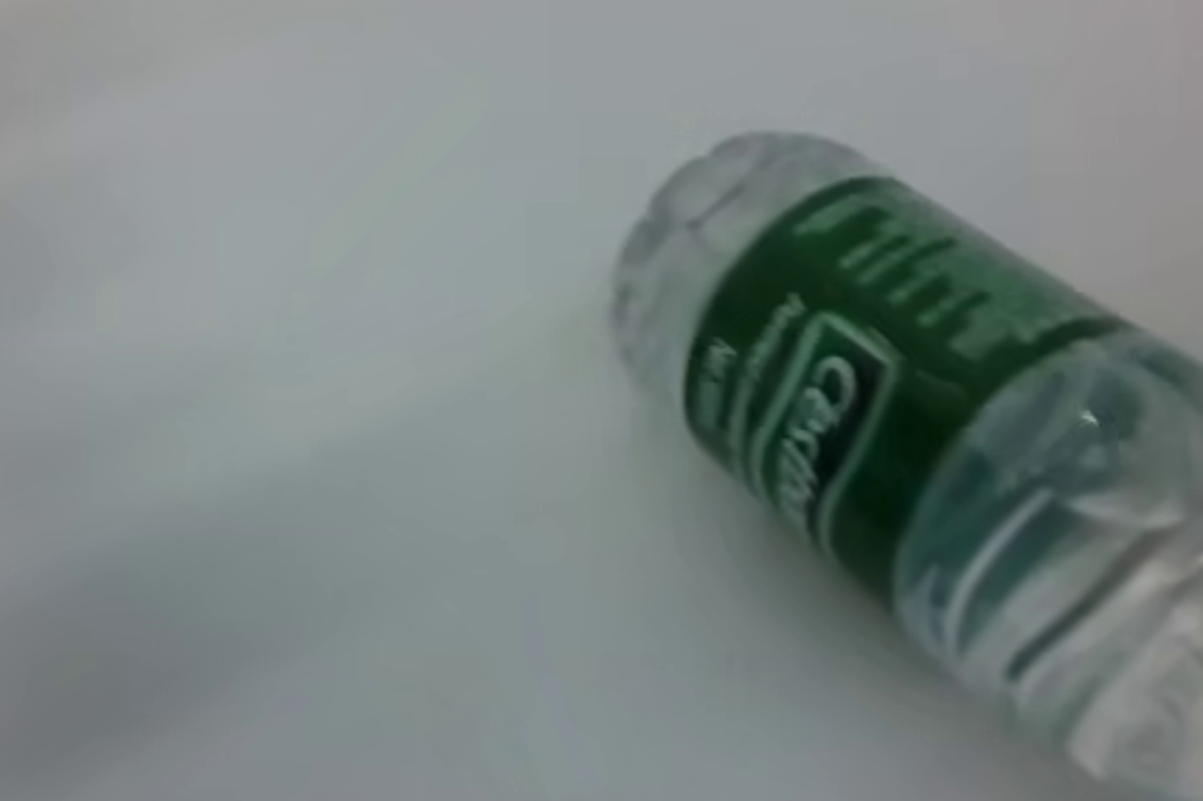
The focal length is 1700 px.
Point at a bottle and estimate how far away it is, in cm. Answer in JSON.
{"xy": [971, 507], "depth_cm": 25.1}
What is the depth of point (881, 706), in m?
0.295
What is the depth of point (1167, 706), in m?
0.236
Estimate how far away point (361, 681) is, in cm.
33.0
